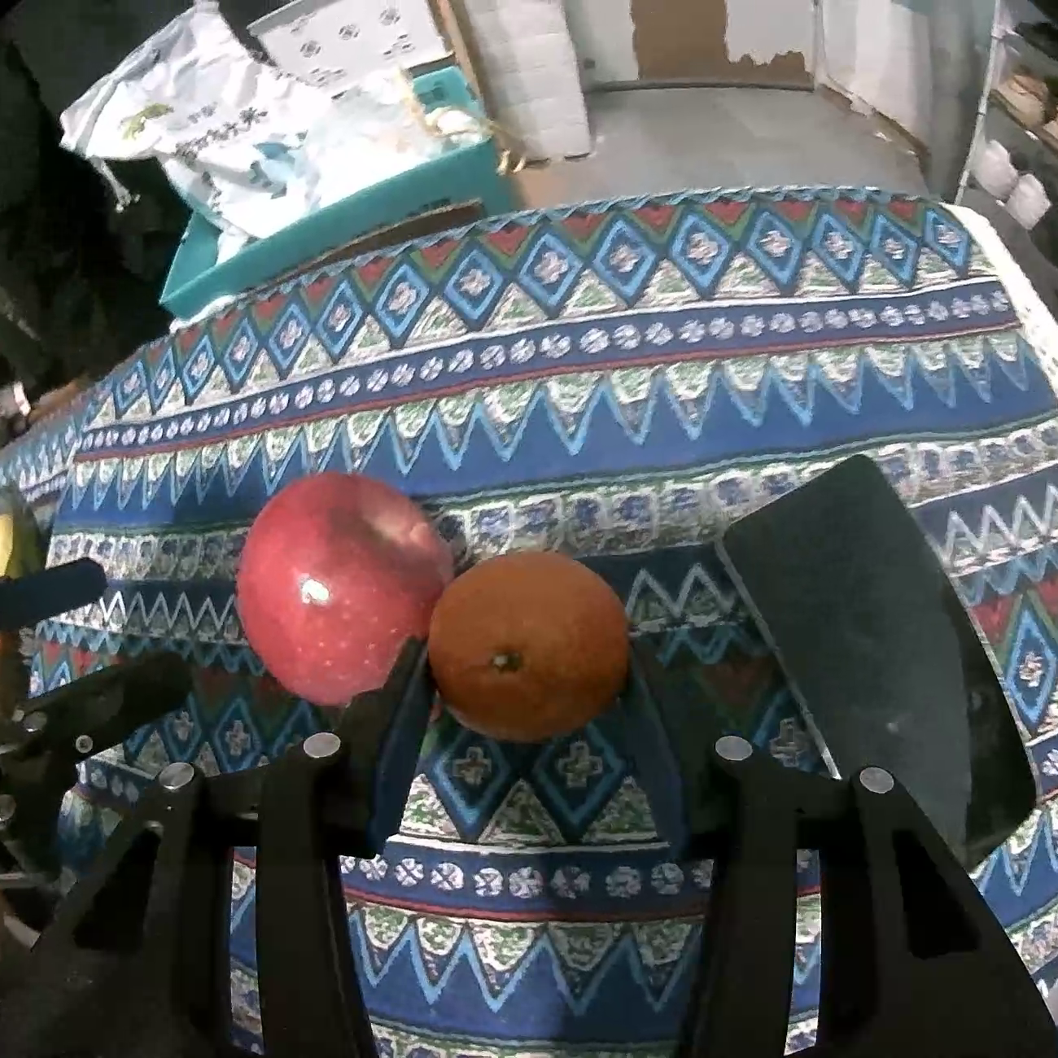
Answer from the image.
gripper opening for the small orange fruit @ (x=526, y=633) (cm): 4.1
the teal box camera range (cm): 33.9
